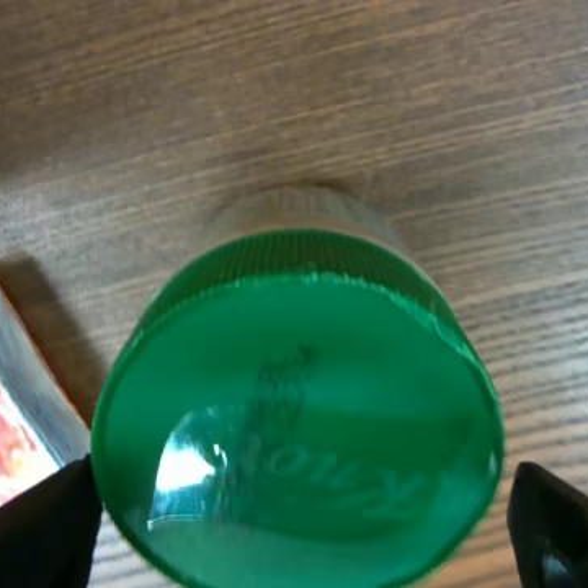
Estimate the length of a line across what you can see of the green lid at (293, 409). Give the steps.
Physical span ≈ 6.4 cm
Opposite edges: (97, 409), (497, 409)
Span in pixels = 497 − 97 = 400 px
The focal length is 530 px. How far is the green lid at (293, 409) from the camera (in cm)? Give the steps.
Depth = focal length × physical span / span in pixels = 530 × 6.4 / 400 = 8.5 cm
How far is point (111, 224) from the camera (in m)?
0.155
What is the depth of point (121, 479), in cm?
8.7
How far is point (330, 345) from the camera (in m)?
0.081
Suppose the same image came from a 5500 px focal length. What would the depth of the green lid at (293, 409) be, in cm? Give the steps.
Depth = focal length × physical span / span in pixels = 5500 × 6.4 / 400 = 88.0 cm
